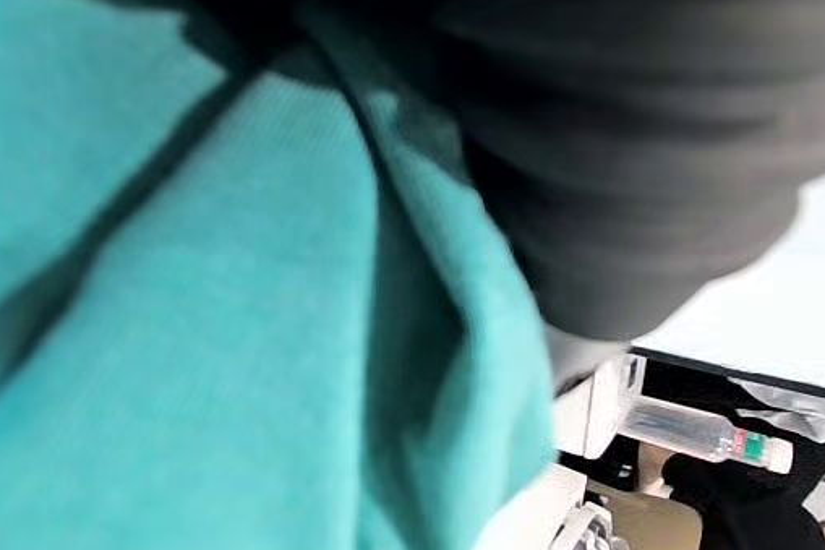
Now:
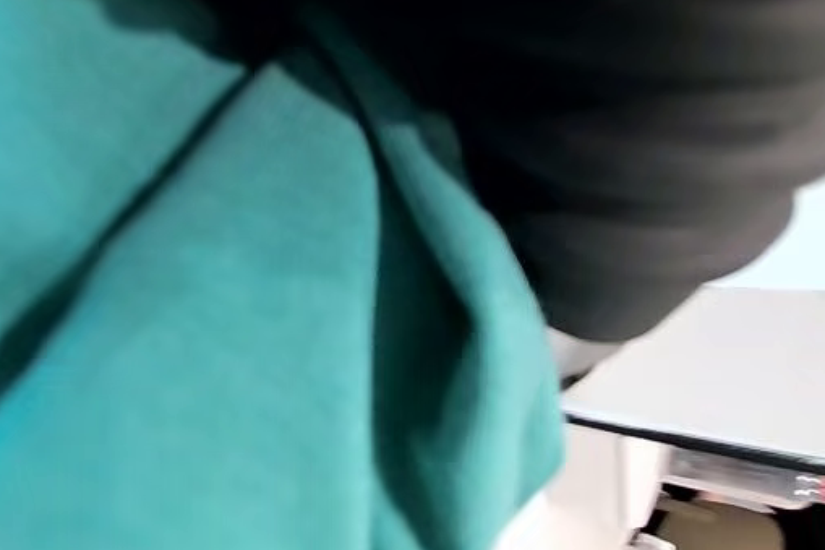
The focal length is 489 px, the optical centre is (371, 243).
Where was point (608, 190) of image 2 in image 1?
on the gripper
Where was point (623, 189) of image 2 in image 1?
on the gripper
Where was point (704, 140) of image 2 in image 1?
on the gripper
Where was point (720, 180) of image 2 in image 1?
on the gripper
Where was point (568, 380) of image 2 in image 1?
on the gripper
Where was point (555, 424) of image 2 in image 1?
on the gripper
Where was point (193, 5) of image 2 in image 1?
on the gripper
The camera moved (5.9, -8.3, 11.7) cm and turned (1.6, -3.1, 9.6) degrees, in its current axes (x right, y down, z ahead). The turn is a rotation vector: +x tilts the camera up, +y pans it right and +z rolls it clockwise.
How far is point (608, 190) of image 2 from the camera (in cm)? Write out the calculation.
In image 1: it moves with the camera, so can't triangulate
Estimated depth ≈ 7.1 cm
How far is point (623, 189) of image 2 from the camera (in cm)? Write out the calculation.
In image 1: it moves with the camera, so can't triangulate
Estimated depth ≈ 7.0 cm
